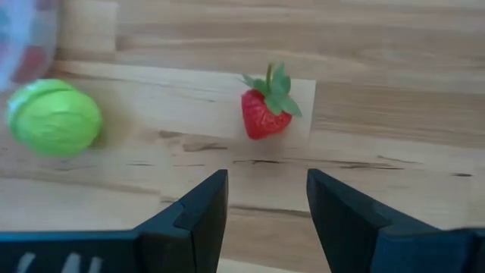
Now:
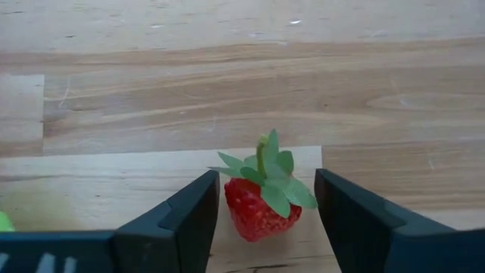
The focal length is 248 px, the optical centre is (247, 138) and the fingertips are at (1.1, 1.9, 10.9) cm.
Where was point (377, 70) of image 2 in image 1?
[371, 27]
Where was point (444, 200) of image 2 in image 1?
[403, 133]
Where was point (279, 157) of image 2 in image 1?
[282, 80]
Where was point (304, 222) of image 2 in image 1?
[293, 134]
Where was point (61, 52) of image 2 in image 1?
out of view
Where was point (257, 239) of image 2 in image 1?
[258, 137]
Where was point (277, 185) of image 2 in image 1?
[277, 99]
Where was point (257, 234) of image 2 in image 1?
[257, 131]
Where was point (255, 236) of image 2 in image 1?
[256, 134]
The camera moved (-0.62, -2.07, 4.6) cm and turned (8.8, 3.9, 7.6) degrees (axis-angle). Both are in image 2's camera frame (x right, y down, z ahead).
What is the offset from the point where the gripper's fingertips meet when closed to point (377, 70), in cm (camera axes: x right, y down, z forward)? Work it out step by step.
In image 1: (371, 27)
Lens distortion: small
With the camera's turn undone = (371, 27) rotated by (-8.8, -3.9, -7.6) degrees = (332, 60)
Shift in x = 332 − 377 = -45 px
Pixels from centre = 332 − 247 = 85 px
Depth = (focal length × move right − pixels from centre × move ahead) / shift = (248 × (-0.62) − 85 × 4.6) / (-45) = (-153.76 − 391) / (-45) = -544.76 / (-45) = 12.1 cm
Right of the camera = (x − centre x) × depth / focal length = (377 − 247) × 12.1 / 248 = 6.3 cm
Down from the camera = (y − centre y) × depth / focal length = (70 − 138) × 12.1 / 248 = -3.3 cm
Offset = (right, down, depth) − fingertips = (6.3, -3.3, 12.1) − (1.1, 1.9, 10.9) = (5.2, -5.2, 1.2) cm
Between the fingers? no
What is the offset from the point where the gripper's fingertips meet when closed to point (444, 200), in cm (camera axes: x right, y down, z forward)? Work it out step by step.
In image 1: (403, 133)
Lens distortion: small
With the camera's turn undone = (403, 133) rotated by (-8.8, -3.9, -7.6) degrees = (381, 152)
Shift in x = 381 − 444 = -63 px
Pixels from centre = 381 − 247 = 134 px
Depth = (focal length × move right − pixels from centre × move ahead) / shift = (248 × (-0.62) − 134 × 4.6) / (-63) = (-153.76 − 616.4) / (-63) = -770.16 / (-63) = 12.2 cm
Right of the camera = (x − centre x) × depth / focal length = (444 − 247) × 12.2 / 248 = 9.7 cm
Down from the camera = (y − centre y) × depth / focal length = (200 − 138) × 12.2 / 248 = 3.0 cm
Offset = (right, down, depth) − fingertips = (9.7, 3.0, 12.2) − (1.1, 1.9, 10.9) = (8.6, 1.1, 1.3) cm
Between the fingers? no
